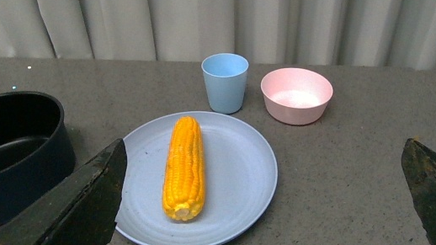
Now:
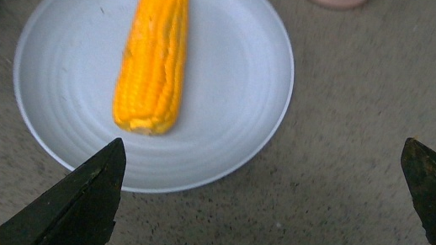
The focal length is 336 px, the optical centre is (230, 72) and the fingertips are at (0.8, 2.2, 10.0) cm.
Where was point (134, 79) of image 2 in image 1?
[175, 179]
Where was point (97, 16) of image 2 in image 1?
[143, 157]
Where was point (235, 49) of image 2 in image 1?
[237, 160]
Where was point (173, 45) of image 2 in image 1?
[196, 158]
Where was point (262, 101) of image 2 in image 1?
[260, 189]
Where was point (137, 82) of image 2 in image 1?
[176, 179]
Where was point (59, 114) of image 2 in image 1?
[125, 218]
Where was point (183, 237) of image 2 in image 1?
out of view
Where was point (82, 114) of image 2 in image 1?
[140, 217]
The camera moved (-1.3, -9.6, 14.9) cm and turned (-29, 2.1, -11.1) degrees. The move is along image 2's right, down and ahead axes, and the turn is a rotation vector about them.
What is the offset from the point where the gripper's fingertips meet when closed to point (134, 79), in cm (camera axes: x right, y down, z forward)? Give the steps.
In image 1: (175, 179)
Lens distortion: small
Without the rotation = (175, 179) rotated by (29, -2.1, 11.1) degrees = (161, -8)
Shift in y = -8 − 79 = -87 px
Pixels from centre = -8 − 72 = -80 px
Depth = (focal length × move down − pixels from centre × move ahead) ÷ shift = (336 × (-9.6) − (-80) × 14.9) ÷ (-87) = (-3225.6 − (-1192)) ÷ (-87) = -2033.6 ÷ (-87) = 23.4 cm
Right of the camera = (x − centre x) × depth ÷ focal length = (134 − 230) × 23.4 ÷ 336 = -6.7 cm
Down from the camera = (y − centre y) × depth ÷ focal length = (79 − 72) × 23.4 ÷ 336 = 0.5 cm
Offset = (right, down, depth) − fingertips = (-6.7, 0.5, 23.4) − (0.8, 2.2, 10.0) = (-7.5, -1.7, 13.4) cm
Would closing now pinch that exact spot? no
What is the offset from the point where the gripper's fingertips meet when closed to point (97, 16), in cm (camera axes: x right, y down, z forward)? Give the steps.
In image 1: (143, 157)
Lens distortion: small
Without the rotation = (143, 157) rotated by (29, -2.1, 11.1) degrees = (130, -36)
Shift in y = -36 − 16 = -52 px
Pixels from centre = -36 − 72 = -108 px
Depth = (focal length × move down − pixels from centre × move ahead) ÷ shift = (336 × (-9.6) − (-108) × 14.9) ÷ (-52) = (-3225.6 − (-1609.2)) ÷ (-52) = -1616.4 ÷ (-52) = 31.1 cm
Right of the camera = (x − centre x) × depth ÷ focal length = (97 − 230) × 31.1 ÷ 336 = -12.3 cm
Down from the camera = (y − centre y) × depth ÷ focal length = (16 − 72) × 31.1 ÷ 336 = -5.2 cm
Offset = (right, down, depth) − fingertips = (-12.3, -5.2, 31.1) − (0.8, 2.2, 10.0) = (-13.1, -7.4, 21.1) cm
Would closing now pinch that exact spot? no
